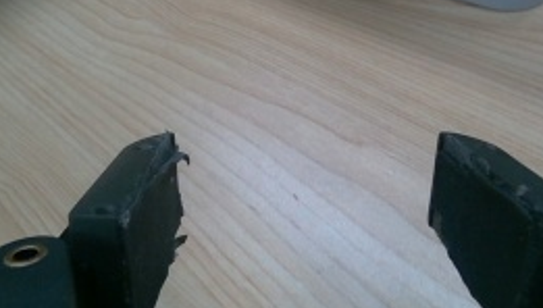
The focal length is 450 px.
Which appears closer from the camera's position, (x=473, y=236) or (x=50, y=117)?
(x=473, y=236)

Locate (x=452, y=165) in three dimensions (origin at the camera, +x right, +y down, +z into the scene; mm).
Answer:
(36, 2, 91)

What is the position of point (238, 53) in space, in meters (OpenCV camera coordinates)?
(-0.017, -0.051, 0.228)

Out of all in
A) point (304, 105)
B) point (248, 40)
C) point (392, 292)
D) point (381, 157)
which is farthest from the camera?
point (248, 40)

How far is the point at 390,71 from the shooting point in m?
0.200

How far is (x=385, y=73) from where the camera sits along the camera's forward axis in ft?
0.656

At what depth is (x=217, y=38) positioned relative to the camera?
237 millimetres

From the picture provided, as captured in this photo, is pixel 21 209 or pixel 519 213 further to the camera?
pixel 21 209

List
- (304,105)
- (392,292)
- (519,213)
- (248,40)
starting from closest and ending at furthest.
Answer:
(519,213) < (392,292) < (304,105) < (248,40)

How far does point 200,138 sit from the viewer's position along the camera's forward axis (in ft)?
0.672

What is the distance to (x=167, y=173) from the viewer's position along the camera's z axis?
0.293 ft

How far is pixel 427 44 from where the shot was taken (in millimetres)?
203

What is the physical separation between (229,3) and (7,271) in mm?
213

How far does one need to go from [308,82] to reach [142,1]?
0.424ft

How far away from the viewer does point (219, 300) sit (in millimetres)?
164

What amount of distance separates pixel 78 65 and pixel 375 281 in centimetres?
19.8

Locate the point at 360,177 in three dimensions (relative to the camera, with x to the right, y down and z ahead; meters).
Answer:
(0.035, 0.009, 0.176)

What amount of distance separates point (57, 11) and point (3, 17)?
0.044 metres

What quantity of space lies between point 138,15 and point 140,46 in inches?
1.10

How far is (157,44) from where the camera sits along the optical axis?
246 millimetres

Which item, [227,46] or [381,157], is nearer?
[381,157]

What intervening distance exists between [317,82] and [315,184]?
52 mm

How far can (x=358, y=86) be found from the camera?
0.655 ft
